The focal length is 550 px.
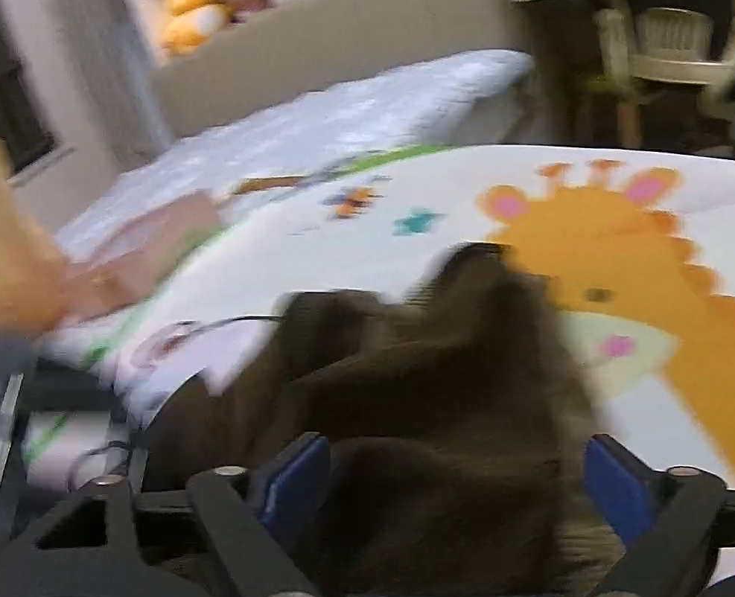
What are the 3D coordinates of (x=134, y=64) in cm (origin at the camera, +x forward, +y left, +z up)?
(251.9, 122.7, 118.2)

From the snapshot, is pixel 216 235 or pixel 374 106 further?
pixel 374 106

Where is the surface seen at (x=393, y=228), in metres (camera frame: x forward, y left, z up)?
(0.551, -0.025, 0.069)

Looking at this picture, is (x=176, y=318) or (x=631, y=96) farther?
(x=631, y=96)

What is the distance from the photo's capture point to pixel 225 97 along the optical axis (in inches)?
74.57

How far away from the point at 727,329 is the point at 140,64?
9.433 ft

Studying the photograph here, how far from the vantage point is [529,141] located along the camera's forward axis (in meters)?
1.40

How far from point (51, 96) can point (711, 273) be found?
2.92 meters

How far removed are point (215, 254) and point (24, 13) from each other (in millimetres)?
2557

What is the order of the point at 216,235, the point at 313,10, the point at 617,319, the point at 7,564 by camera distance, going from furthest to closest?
the point at 313,10 → the point at 216,235 → the point at 617,319 → the point at 7,564

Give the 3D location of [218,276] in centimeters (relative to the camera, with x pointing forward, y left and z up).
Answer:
(61.6, 16.8, 2.5)

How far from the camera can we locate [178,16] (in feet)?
6.49

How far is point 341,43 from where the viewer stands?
1550 millimetres

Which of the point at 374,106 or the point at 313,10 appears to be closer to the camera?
the point at 374,106

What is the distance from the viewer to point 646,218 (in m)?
0.40

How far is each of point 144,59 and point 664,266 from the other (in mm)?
2761

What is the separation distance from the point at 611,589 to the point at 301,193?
0.69 metres

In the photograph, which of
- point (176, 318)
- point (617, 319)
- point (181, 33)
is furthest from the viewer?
point (181, 33)

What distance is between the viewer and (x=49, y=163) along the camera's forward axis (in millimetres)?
2405

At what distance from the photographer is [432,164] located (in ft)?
2.05

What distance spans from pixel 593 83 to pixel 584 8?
346 millimetres

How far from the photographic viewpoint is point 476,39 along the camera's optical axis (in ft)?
4.46

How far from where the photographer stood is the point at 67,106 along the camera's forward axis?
2423mm
